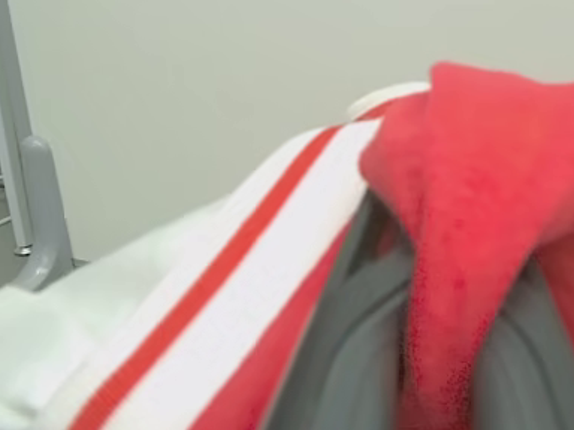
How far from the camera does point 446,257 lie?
0.246ft

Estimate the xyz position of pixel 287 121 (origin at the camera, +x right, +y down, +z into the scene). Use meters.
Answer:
(0.000, -0.095, 0.763)

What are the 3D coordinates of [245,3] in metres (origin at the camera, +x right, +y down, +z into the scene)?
(-0.041, -0.206, 0.723)

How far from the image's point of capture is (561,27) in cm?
58.6

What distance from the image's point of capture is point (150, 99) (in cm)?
83.6

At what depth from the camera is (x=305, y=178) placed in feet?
0.337

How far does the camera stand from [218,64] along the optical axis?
0.772 m

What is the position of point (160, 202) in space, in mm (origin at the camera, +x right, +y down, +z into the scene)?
(-143, -16, 901)

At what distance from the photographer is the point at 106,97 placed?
86.6cm

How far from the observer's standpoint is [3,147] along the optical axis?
113.0 cm

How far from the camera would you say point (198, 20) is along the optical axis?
760mm

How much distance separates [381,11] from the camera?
2.162 feet
